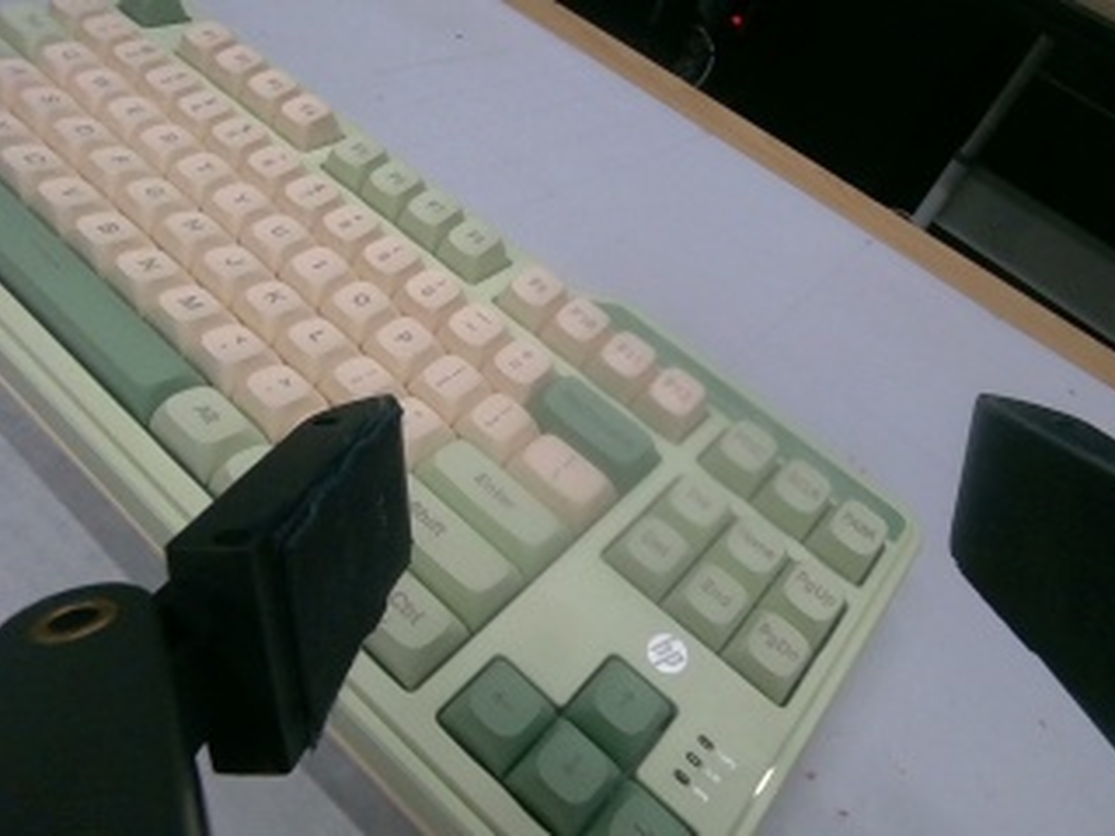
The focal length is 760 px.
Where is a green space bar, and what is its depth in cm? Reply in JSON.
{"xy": [116, 346], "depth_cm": 18.8}
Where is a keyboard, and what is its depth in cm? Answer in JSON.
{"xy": [200, 266], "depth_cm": 21.5}
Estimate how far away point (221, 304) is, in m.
0.208
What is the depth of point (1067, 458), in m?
0.080
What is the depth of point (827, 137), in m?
1.735
